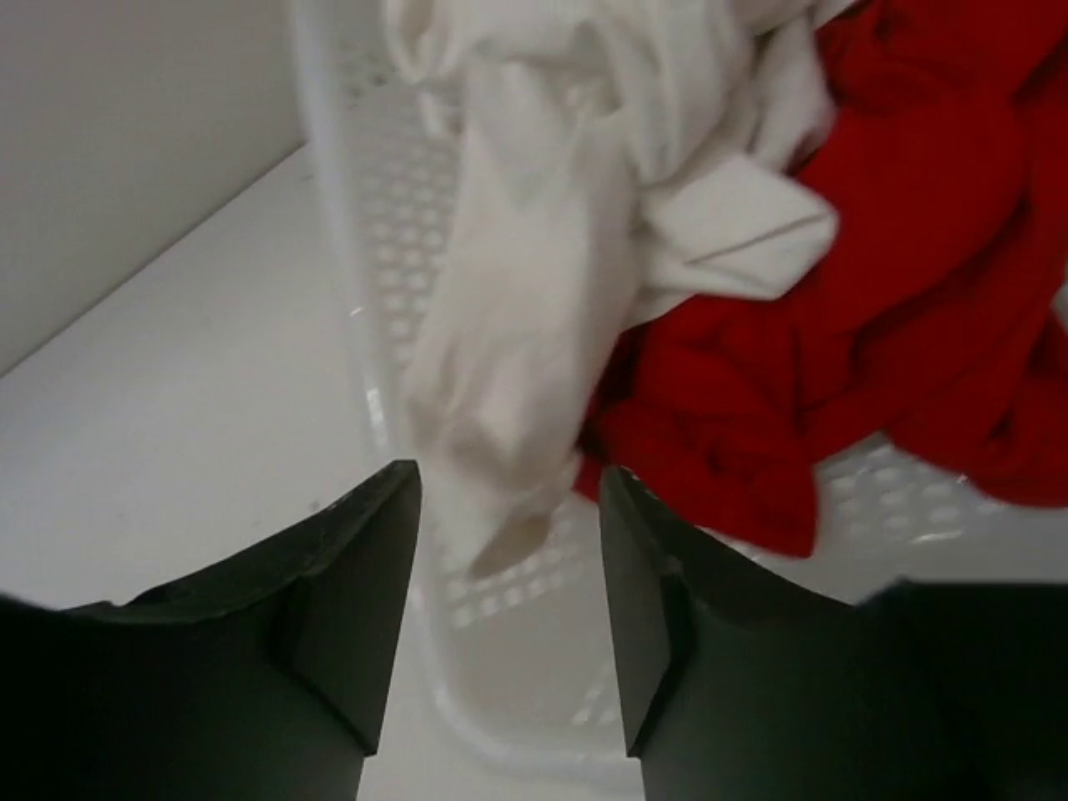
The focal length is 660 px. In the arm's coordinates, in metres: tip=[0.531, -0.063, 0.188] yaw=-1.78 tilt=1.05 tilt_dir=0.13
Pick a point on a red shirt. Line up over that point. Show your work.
Red shirt: pixel (901, 317)
Spot straight below the gripper: (675, 474)
Error right in the image ≈ 0.081 m
Error up in the image ≈ 0.054 m
Image right, in the arm's axes = (cos(yaw), sin(yaw)) = (cos(-1.78), sin(-1.78)) = (-0.208, -0.978)
Image up, in the arm's axes = (-sin(yaw), cos(yaw)) = (0.978, -0.208)
Move = error right · image right + error up · image up = 0.081 · (-0.208, -0.978) + 0.054 · (0.978, -0.208) = (0.036, -0.090) m
Goal = tip + move = (0.531, -0.063) + (0.036, -0.090) = (0.567, -0.153) m
Distance to move = √(0.036² + (-0.090)²) = 0.097 m
Lined up before the move (within 0.02 m)? 0.097 ≥ 0.02, so no
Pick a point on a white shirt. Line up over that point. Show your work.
White shirt: pixel (551, 251)
Spot straight below the gripper: (675, 474)
Error right in the image ≈ -0.032 m
Error up in the image ≈ 0.081 m
Image right, in the arm's axes = (cos(yaw), sin(yaw)) = (cos(-1.78), sin(-1.78)) = (-0.208, -0.978)
Image up, in the arm's axes = (-sin(yaw), cos(yaw)) = (0.978, -0.208)
Move = error right · image right + error up · image up = -0.032 · (-0.208, -0.978) + 0.081 · (0.978, -0.208) = (0.086, 0.014) m
Goal = tip + move = (0.531, -0.063) + (0.086, 0.014) = (0.617, -0.049) m
Distance to move = √(0.086² + 0.014²) = 0.087 m
Lined up before the move (within 0.02 m)? 0.087 ≥ 0.02, so no
